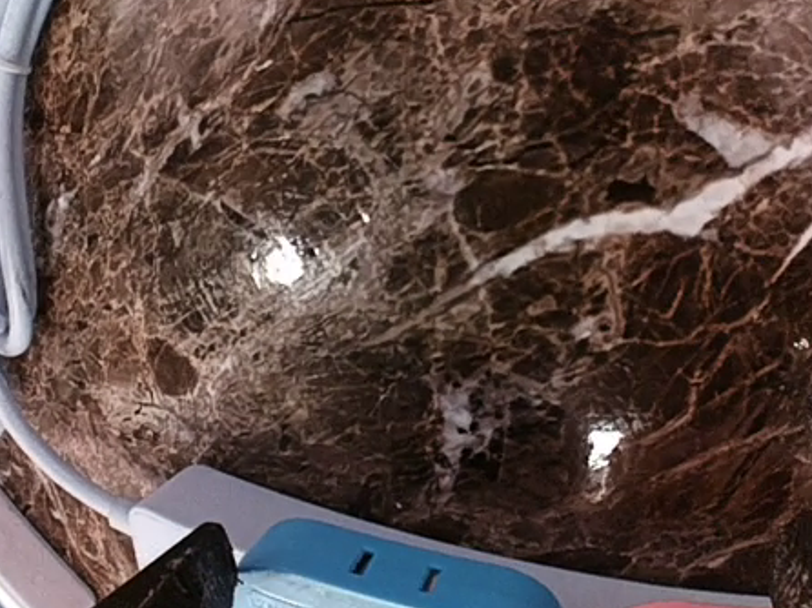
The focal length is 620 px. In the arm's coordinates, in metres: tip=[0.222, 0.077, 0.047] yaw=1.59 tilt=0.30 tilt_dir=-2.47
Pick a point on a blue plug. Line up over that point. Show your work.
Blue plug: pixel (337, 605)
Going straight down, the gripper lands at: (535, 455)
Offset right in the picture ≈ -0.028 m
Offset up in the picture ≈ -0.009 m
Picture right, in the arm's axes = (cos(yaw), sin(yaw)) = (cos(1.59), sin(1.59)) = (-0.019, 1.000)
Picture up, in the arm's axes = (-sin(yaw), cos(yaw)) = (-1.000, -0.019)
Move = offset right × picture right + offset up × picture up = -0.028 × (-0.019, 1.000) + (-0.009) × (-1.000, -0.019) = (0.010, -0.028) m
Goal = tip + move = (0.222, 0.077) + (0.010, -0.028) = (0.232, 0.049) m
Distance to move = √(0.010² + (-0.028)²) = 0.030 m
Lined up already (within 0.02 m)? 0.030 ≥ 0.02, so no
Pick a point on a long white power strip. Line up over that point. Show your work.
Long white power strip: pixel (199, 496)
Going straight down, the gripper lands at: (535, 455)
Offset right in the picture ≈ -0.081 m
Offset up in the picture ≈ -0.016 m
Picture right, in the arm's axes = (cos(yaw), sin(yaw)) = (cos(1.59), sin(1.59)) = (-0.019, 1.000)
Picture up, in the arm's axes = (-sin(yaw), cos(yaw)) = (-1.000, -0.019)
Move = offset right × picture right + offset up × picture up = -0.081 × (-0.019, 1.000) + (-0.016) × (-1.000, -0.019) = (0.018, -0.081) m
Goal = tip + move = (0.222, 0.077) + (0.018, -0.081) = (0.240, -0.004) m
Distance to move = √(0.018² + (-0.081)²) = 0.083 m
Lined up already (within 0.02 m)? 0.083 ≥ 0.02, so no
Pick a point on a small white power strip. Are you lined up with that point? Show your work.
Small white power strip: pixel (4, 581)
Going straight down, the gripper lands at: (535, 455)
Offset right in the picture ≈ -0.186 m
Offset up in the picture ≈ -0.077 m
Picture right, in the arm's axes = (cos(yaw), sin(yaw)) = (cos(1.59), sin(1.59)) = (-0.019, 1.000)
Picture up, in the arm's axes = (-sin(yaw), cos(yaw)) = (-1.000, -0.019)
Move = offset right × picture right + offset up × picture up = -0.186 × (-0.019, 1.000) + (-0.077) × (-1.000, -0.019) = (0.081, -0.185) m
Goal = tip + move = (0.222, 0.077) + (0.081, -0.185) = (0.303, -0.108) m
Distance to move = √(0.081² + (-0.185)²) = 0.202 m
Lined up (within 0.02 m)? 0.202 ≥ 0.02, so no
